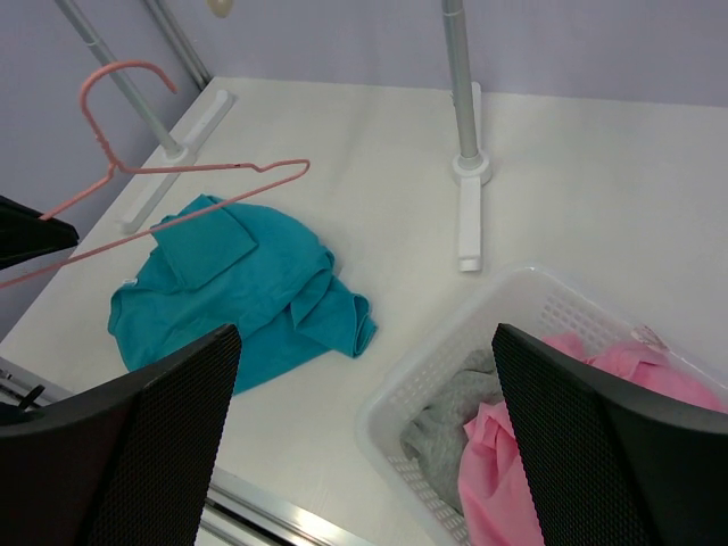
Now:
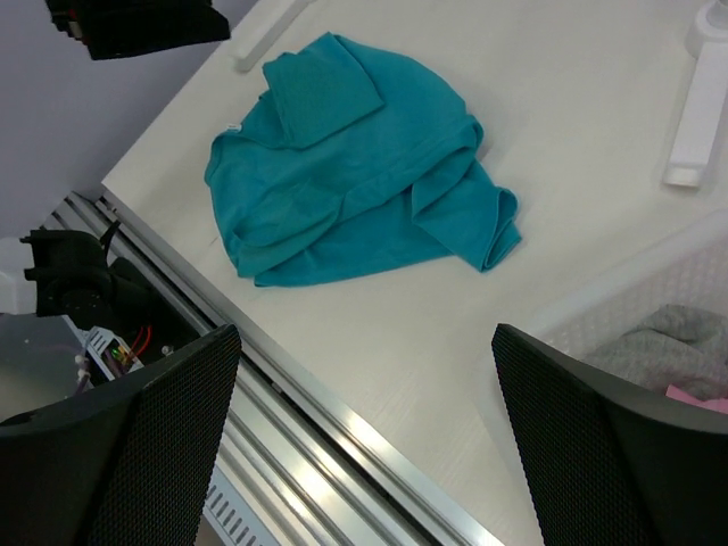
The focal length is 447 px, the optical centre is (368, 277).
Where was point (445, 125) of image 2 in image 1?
[306, 255]
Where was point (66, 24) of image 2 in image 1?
moved
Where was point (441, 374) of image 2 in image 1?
[340, 444]
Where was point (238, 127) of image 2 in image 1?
[134, 281]
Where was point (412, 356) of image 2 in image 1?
[315, 436]
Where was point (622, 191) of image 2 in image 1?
[436, 280]
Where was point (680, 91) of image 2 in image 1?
[457, 209]
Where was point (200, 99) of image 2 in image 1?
[92, 261]
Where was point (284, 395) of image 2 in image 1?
[218, 505]
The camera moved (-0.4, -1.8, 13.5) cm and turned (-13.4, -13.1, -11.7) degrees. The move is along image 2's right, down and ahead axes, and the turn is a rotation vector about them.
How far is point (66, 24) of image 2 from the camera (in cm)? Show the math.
Same point in image 1: it moved, so can't triangulate
Depth by eye ~ 26.1 cm
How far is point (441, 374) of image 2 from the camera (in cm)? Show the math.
Same point in image 1: (340, 444)
Lens distortion: small
With the camera's turn undone = (340, 444) rotated by (13.4, 13.1, 11.7) degrees = (420, 335)
Shift in y = 335 - 374 = -39 px
Pixels from centre = 335 - 277 = 58 px
Depth = (focal length * move down - pixels from centre * move ahead) / shift = (447 * (-1.8) - 58 * 13.5) / (-39) = (-804.6 - 783) / (-39) = -1587.6 / (-39) = 40.7 cm
